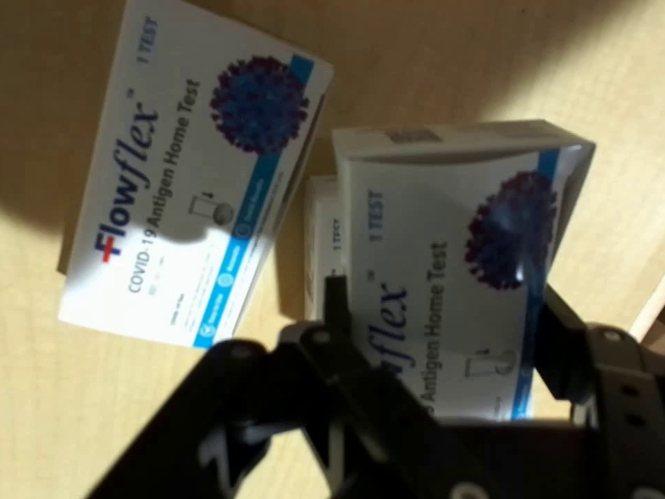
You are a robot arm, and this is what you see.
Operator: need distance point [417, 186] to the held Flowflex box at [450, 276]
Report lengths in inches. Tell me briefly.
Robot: Straight-line distance, point [417, 186] to the held Flowflex box at [450, 276]: 1.2 in.
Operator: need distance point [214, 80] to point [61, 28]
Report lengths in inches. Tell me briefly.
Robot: Straight-line distance, point [214, 80] to point [61, 28]: 2.3 in.
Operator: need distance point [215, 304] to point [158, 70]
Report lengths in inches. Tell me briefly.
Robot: Straight-line distance, point [215, 304] to point [158, 70]: 3.5 in.
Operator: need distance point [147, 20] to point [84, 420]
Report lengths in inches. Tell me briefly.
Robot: Straight-line distance, point [147, 20] to point [84, 420]: 7.6 in.
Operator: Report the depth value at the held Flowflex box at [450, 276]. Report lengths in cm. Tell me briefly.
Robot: Measured from the camera, the held Flowflex box at [450, 276] is 14.4 cm away.
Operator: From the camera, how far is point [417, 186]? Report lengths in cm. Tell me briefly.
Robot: Point [417, 186] lies at roughly 13.2 cm from the camera.
